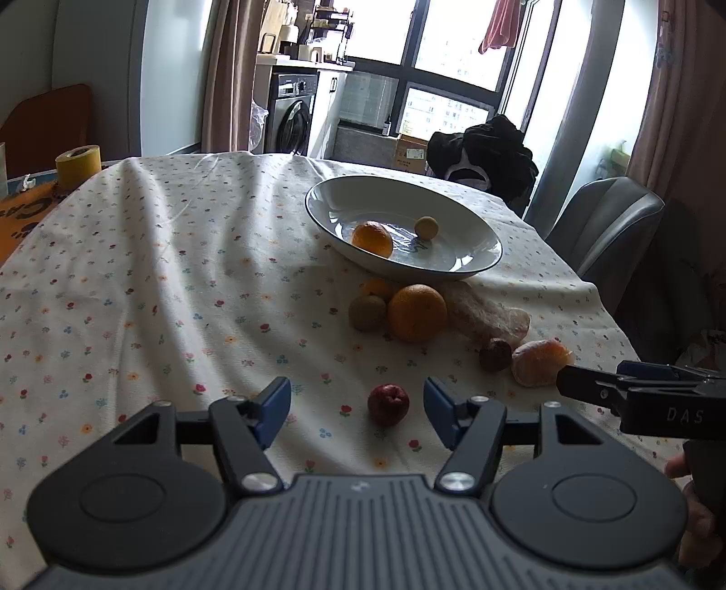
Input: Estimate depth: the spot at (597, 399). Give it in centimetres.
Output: Around 14.5 centimetres.
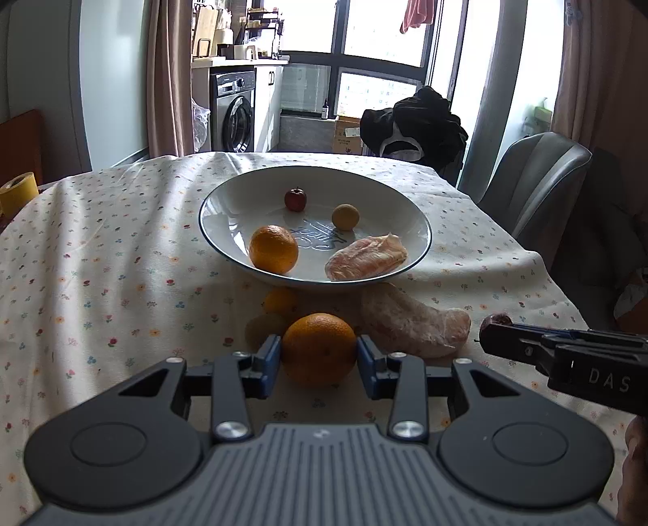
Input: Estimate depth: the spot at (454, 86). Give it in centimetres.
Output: Around 151.2 centimetres.
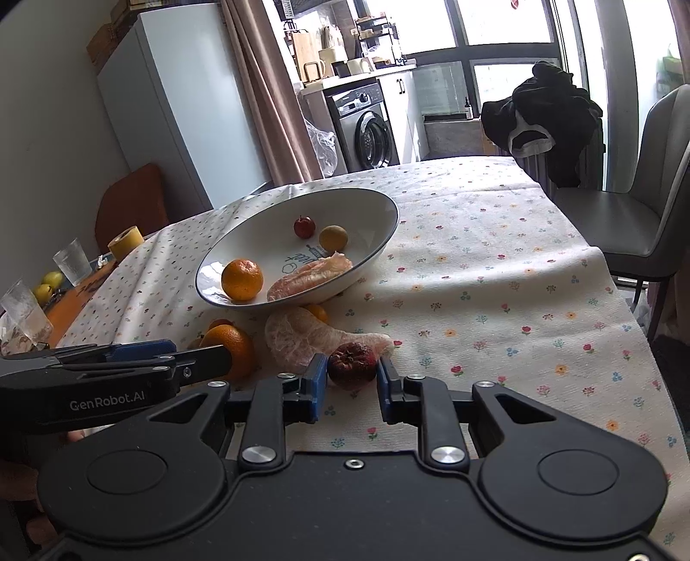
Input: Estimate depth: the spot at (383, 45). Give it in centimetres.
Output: Around 219.4 centimetres.
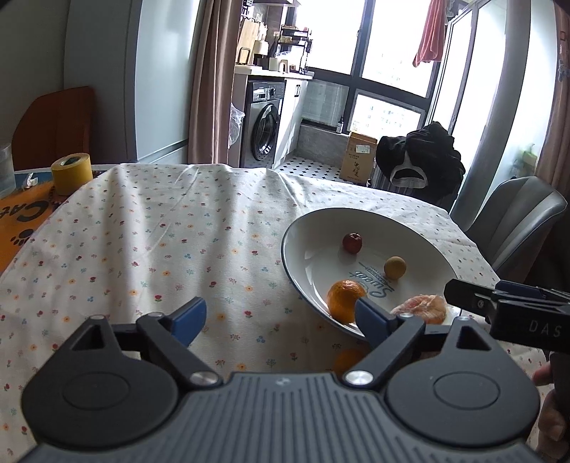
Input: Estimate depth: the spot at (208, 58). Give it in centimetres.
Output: Around 92.3 centimetres.
